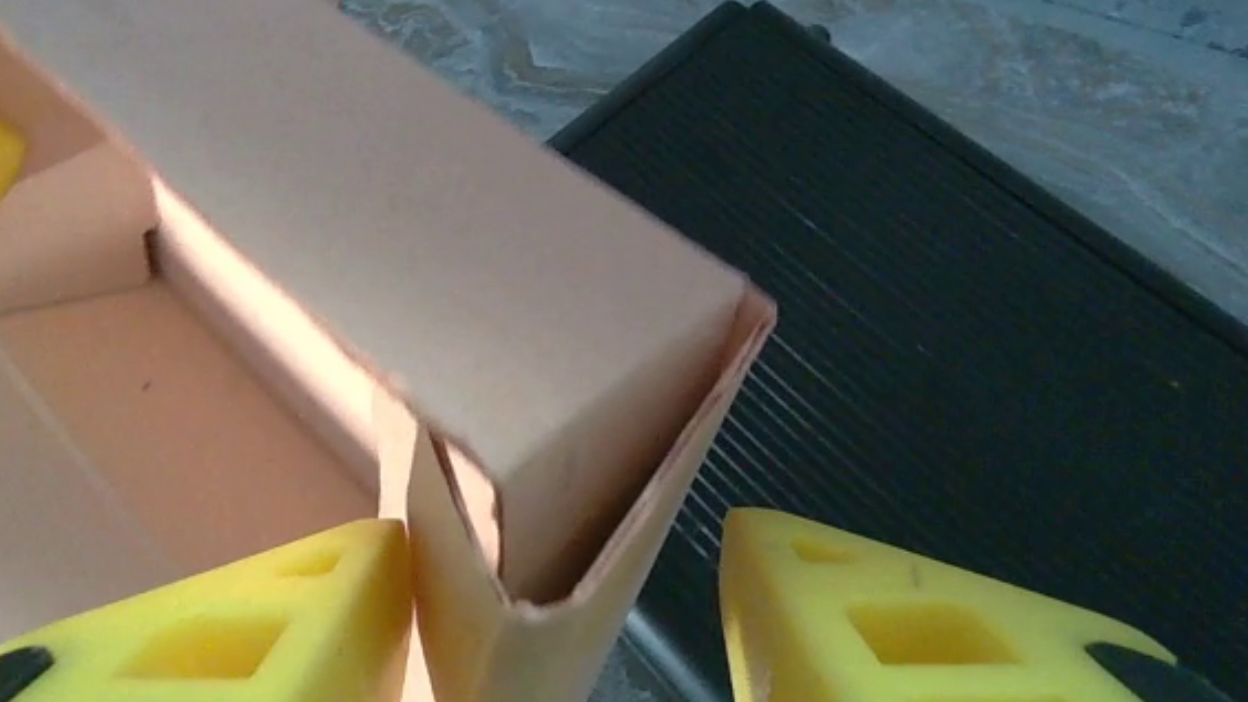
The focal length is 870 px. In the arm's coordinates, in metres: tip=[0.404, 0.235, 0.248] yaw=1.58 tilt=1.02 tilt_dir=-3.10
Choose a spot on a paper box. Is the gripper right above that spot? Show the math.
Paper box: pixel (317, 300)
Going straight down, the gripper lands at: (568, 556)
Error right in the picture: about -0.019 m
Error up in the picture: about 0.015 m
Picture right, in the arm's axes = (cos(yaw), sin(yaw)) = (cos(1.58), sin(1.58)) = (-0.009, 1.000)
Picture up, in the arm's axes = (-sin(yaw), cos(yaw)) = (-1.000, -0.009)
Move = error right * picture right + error up * picture up = -0.019 * (-0.009, 1.000) + 0.015 * (-1.000, -0.009) = (-0.015, -0.019) m
Goal = tip + move = (0.404, 0.235) + (-0.015, -0.019) = (0.389, 0.216) m
Distance to move = sqrt((-0.015)^2 + (-0.019)^2) = 0.024 m
Lined up (within 0.02 m)? 0.024 >= 0.02, so no
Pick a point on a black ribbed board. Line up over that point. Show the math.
Black ribbed board: pixel (985, 393)
Going straight down, the gripper lands at: (568, 556)
Error right in the picture: about 0.120 m
Error up in the picture: about 0.078 m
Picture right, in the arm's axes = (cos(yaw), sin(yaw)) = (cos(1.58), sin(1.58)) = (-0.009, 1.000)
Picture up, in the arm's axes = (-sin(yaw), cos(yaw)) = (-1.000, -0.009)
Move = error right * picture right + error up * picture up = 0.120 * (-0.009, 1.000) + 0.078 * (-1.000, -0.009) = (-0.079, 0.119) m
Goal = tip + move = (0.404, 0.235) + (-0.079, 0.119) = (0.325, 0.354) m
Distance to move = sqrt((-0.079)^2 + 0.119^2) = 0.143 m
Lined up already (within 0.02 m)? 0.143 >= 0.02, so no
